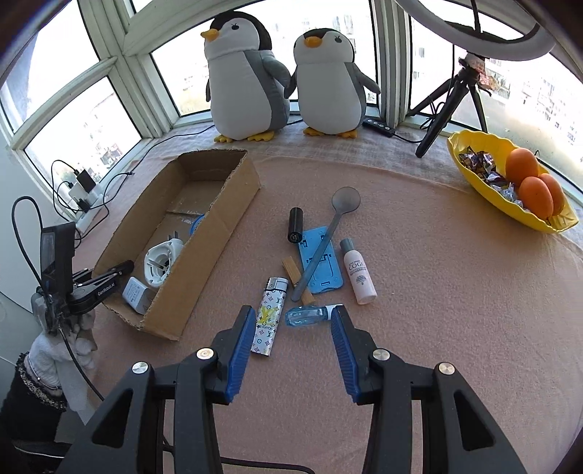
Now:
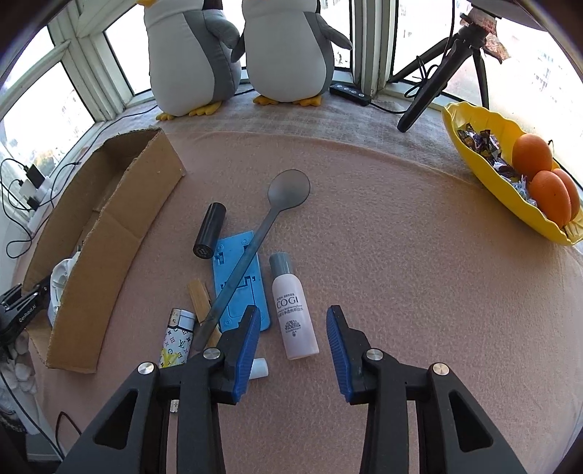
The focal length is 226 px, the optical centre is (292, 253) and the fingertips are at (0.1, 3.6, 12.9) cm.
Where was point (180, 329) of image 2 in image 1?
[278, 290]
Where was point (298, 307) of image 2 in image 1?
[363, 267]
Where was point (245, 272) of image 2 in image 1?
[324, 252]
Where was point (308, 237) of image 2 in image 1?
[362, 231]
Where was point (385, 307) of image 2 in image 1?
[414, 272]
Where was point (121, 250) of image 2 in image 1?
[218, 239]
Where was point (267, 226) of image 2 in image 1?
[335, 223]
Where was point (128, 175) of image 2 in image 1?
[228, 182]
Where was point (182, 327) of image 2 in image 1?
[278, 289]
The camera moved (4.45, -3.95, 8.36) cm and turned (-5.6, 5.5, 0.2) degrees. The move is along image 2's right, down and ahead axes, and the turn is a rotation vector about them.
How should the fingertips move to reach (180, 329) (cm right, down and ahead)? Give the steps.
Match in image 1: (278, 290)
Lens distortion: too large to triangulate
Estimated depth ≈ 14.3 cm
Right of the camera ≈ -8.1 cm
Down from the camera ≈ 5.5 cm
Offset = (right, down, depth) - fingertips = (-8.1, 5.5, 14.3) - (0.1, 3.6, 12.9) = (-8.2, 1.9, 1.4) cm
If I closed now, would that point be between the fingertips? no
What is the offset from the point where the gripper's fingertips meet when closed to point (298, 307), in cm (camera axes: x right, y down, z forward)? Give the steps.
Match in image 1: (363, 267)
Lens distortion: small
Without the rotation = (363, 267) rotated by (5.6, -5.5, -0.2) degrees = (340, 245)
Disparity in y = 245 - 307 = -62 px
Pixels from centre = 245 - 253 = -8 px
Depth = (focal length · move down - pixels from centre · move ahead) / disparity = (226 · (-3.95) - (-8) · 8.36) / (-62) = (-892.7 - (-66.88)) / (-62) = -825.82 / (-62) = 13.3 cm
Right of the camera = (x - centre x) · depth / focal length = (298 - 292) · 13.3 / 226 = 0.4 cm
Down from the camera = (y - centre y) · depth / focal length = (307 - 253) · 13.3 / 226 = 3.2 cm
Offset = (right, down, depth) - fingertips = (0.4, 3.2, 13.3) - (0.1, 3.6, 12.9) = (0.3, -0.4, 0.4) cm
If I closed now, would that point be between the fingertips? yes
